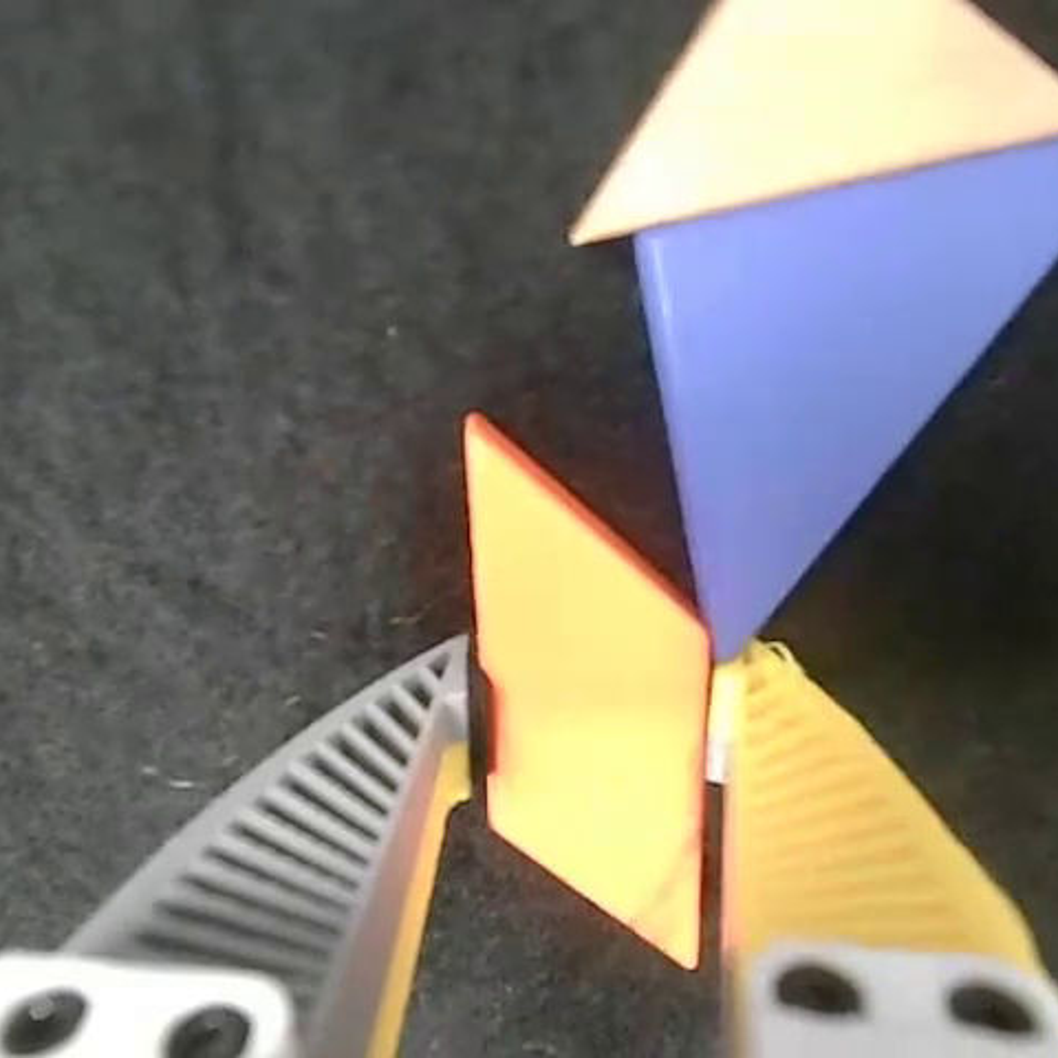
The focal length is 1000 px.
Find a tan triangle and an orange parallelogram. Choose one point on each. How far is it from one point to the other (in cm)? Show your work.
Tan triangle: pixel (825, 100), depth ≈ 8.6 cm
Orange parallelogram: pixel (589, 726), depth ≈ 10.4 cm
Gap in the image plane ≈ 6.0 cm
Depth gap = 10.4 - 8.6 = 1.8 cm
Straight-line distance = sqrt(gap in the image plane^2 + depth gap^2) = sqrt(6.0^2 + 1.8^2) = 6.3 cm
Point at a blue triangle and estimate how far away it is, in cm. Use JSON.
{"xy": [847, 331], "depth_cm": 9.0}
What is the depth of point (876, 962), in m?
0.074
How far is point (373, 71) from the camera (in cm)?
8.6
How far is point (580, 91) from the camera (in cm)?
8.7
